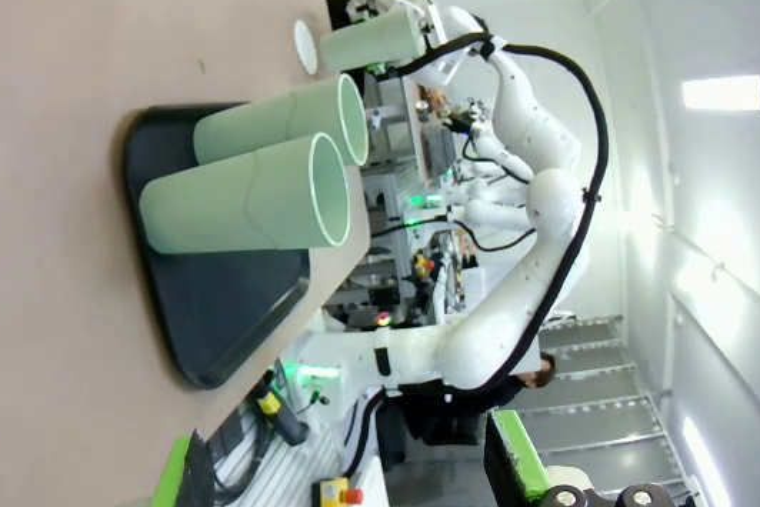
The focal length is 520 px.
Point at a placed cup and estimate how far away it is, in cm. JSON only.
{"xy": [327, 106], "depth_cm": 43.6}
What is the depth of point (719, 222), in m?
2.730
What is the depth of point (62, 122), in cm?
34.0
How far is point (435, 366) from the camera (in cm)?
92.3
